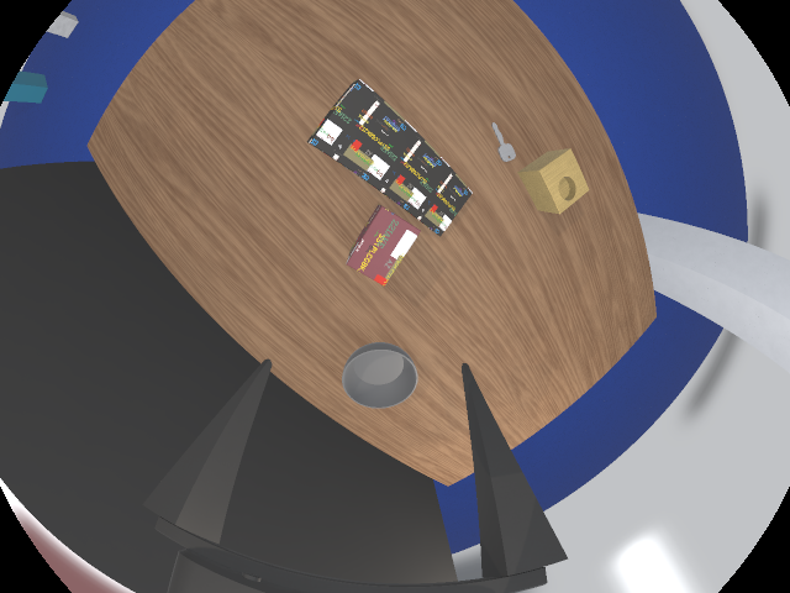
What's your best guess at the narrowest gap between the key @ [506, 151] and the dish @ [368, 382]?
Around 28.5cm.
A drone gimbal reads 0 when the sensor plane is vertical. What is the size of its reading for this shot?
Around 68 deg.
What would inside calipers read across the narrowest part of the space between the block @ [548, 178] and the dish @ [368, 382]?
Around 27.0cm.
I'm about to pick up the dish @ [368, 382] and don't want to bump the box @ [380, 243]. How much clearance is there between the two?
Around 9.4cm.
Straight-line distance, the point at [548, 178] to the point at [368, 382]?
Around 37.6cm.
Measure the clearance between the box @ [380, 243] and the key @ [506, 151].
Around 15.2cm.
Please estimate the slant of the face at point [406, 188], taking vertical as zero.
Around 59 deg.
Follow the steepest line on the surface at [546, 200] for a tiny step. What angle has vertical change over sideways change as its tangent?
Around 89 deg.
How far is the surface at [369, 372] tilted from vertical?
Around 90 deg.
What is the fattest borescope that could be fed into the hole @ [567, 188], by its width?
Around 3.1cm.
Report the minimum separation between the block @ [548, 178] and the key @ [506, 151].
Around 1.9cm.
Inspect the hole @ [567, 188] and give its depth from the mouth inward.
Around 1.4cm.
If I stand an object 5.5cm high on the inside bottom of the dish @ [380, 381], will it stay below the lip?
No.
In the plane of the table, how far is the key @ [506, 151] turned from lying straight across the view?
Around 63 deg.
